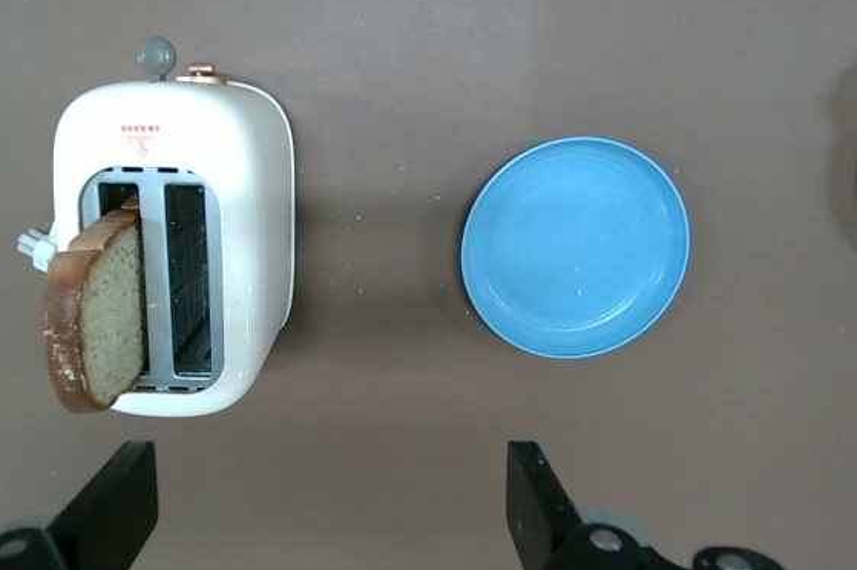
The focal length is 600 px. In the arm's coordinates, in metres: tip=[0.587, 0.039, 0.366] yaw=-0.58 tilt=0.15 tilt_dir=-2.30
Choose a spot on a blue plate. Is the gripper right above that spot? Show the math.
Blue plate: pixel (577, 248)
Spot straight below the gripper: (369, 198)
Offset right in the image ≈ 0.186 m
Offset up in the image ≈ -0.048 m
Image right, in the arm's axes = (cos(yaw), sin(yaw)) = (cos(-0.58), sin(-0.58)) = (0.836, -0.548)
Image up, in the arm's axes = (-sin(yaw), cos(yaw)) = (0.548, 0.836)
Move = offset right × image right + offset up × image up = 0.186 × (0.836, -0.548) + (-0.048) × (0.548, 0.836) = (0.129, -0.142) m
Target = tip + move = (0.587, 0.039) + (0.129, -0.142) = (0.716, -0.103) m
Length of the move = √(0.129² + (-0.142)²) = 0.192 m
Lined up (within 0.02 m)? 0.192 ≥ 0.02, so no
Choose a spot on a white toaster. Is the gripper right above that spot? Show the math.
White toaster: pixel (252, 176)
Spot straight below the gripper: (369, 198)
Offset right in the image ≈ -0.068 m
Offset up in the image ≈ 0.044 m
Image right, in the arm's axes = (cos(yaw), sin(yaw)) = (cos(-0.58), sin(-0.58)) = (0.836, -0.548)
Image up, in the arm's axes = (-sin(yaw), cos(yaw)) = (0.548, 0.836)
Move = offset right × image right + offset up × image up = -0.068 × (0.836, -0.548) + 0.044 × (0.548, 0.836) = (-0.033, 0.074) m
Target = tip + move = (0.587, 0.039) + (-0.033, 0.074) = (0.554, 0.113) m
Length of the move = √((-0.033)² + 0.074²) = 0.081 m
Lined up (within 0.02 m)? 0.081 ≥ 0.02, so no
